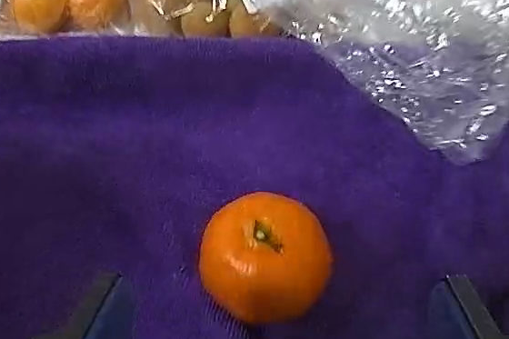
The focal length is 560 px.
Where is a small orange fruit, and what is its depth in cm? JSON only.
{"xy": [262, 250], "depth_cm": 16.6}
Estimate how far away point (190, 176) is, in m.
0.225
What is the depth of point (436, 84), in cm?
20.9
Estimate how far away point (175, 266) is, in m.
0.195
